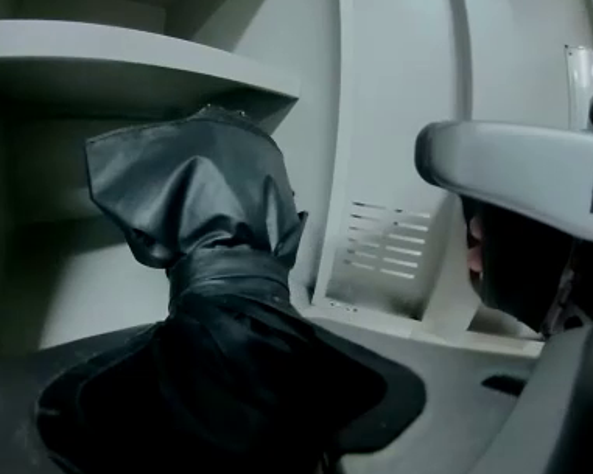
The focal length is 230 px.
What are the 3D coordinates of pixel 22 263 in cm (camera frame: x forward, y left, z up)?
(16.3, 32.4, -4.7)

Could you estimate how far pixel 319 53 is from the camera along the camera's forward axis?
181mm

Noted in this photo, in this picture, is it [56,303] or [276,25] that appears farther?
[276,25]

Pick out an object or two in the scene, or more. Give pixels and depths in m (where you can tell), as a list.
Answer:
- door (456,94)
- umbrella (210,247): 0.097 m
- shelf (114,62): 0.082 m

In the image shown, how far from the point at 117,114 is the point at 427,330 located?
0.554 meters

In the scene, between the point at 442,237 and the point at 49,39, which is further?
the point at 442,237

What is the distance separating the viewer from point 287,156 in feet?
0.762

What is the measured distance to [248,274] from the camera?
105 mm

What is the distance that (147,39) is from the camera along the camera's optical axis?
0.087 meters

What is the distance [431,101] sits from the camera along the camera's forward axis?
0.537 ft

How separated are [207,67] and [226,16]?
8.31 inches

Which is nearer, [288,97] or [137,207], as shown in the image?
[137,207]

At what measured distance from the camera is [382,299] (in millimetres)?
222

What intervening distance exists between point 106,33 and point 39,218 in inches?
16.38

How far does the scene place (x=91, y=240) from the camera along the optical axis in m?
0.265

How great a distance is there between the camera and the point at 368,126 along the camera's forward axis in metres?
0.186

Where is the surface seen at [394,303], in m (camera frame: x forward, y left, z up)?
(0.218, -0.090, -0.061)

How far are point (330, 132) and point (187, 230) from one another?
6.22 inches
